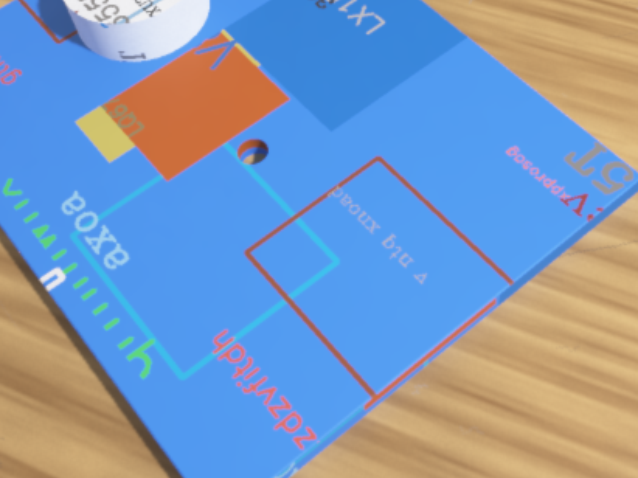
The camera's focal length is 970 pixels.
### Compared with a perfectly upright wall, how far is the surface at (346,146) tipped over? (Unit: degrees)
90°.

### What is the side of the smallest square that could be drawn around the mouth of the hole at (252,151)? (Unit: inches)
0.4 in.

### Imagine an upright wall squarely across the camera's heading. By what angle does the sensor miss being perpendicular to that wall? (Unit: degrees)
31°.

